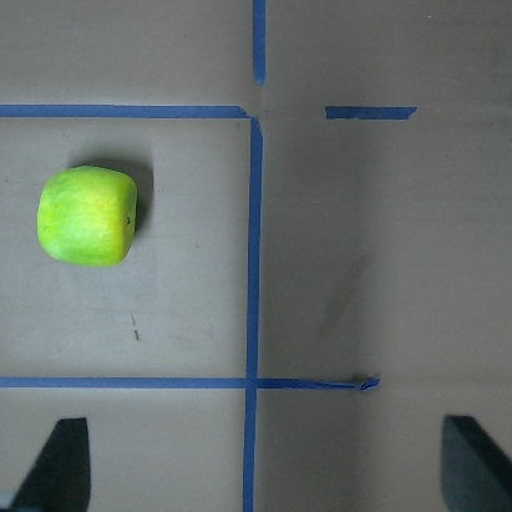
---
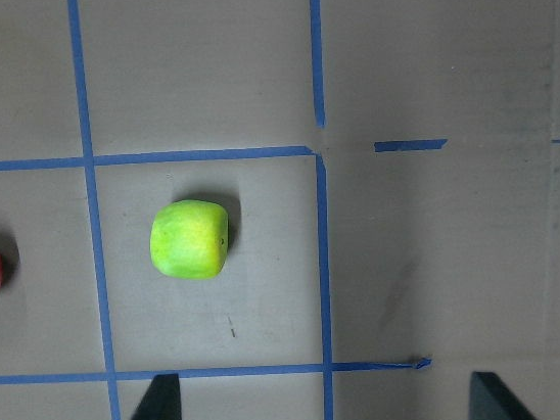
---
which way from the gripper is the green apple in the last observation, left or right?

left

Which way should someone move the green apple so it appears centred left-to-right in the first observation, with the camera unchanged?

right

